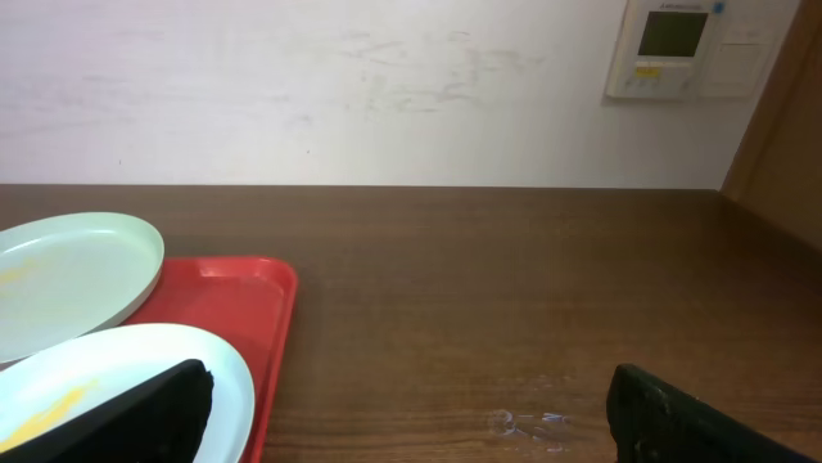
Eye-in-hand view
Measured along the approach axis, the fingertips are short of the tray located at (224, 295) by 10 in.
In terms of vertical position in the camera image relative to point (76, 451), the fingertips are further up.
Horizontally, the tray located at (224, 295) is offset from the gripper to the left.
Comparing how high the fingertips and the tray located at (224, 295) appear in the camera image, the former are lower.
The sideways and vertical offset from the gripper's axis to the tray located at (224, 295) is 7 in left and 6 in down.
